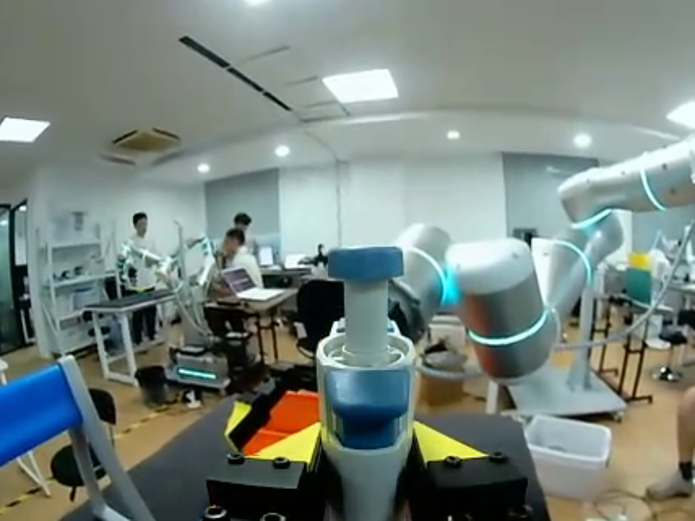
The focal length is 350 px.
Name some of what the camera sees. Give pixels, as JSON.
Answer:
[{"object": "pipette", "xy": [364, 490]}]

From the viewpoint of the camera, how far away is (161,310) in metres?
4.652

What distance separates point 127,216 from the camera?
181.32 inches

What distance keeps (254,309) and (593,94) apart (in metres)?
3.716

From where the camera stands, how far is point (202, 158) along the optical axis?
4.393 metres

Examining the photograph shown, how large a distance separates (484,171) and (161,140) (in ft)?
15.089

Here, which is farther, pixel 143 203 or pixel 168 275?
pixel 143 203

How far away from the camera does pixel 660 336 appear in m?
2.145

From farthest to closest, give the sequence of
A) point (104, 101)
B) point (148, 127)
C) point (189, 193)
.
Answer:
point (189, 193), point (148, 127), point (104, 101)

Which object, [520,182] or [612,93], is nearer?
[612,93]

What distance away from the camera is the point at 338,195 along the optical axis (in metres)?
5.556

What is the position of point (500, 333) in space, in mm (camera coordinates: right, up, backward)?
(169, -78, -348)

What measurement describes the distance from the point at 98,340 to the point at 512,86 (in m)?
4.693

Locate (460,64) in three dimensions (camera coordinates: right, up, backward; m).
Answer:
(0.918, 1.691, -2.471)

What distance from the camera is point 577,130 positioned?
336.0cm

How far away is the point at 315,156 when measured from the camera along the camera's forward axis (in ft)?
17.235

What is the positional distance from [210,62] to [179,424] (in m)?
2.667

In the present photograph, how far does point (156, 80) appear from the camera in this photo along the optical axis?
226.1 cm
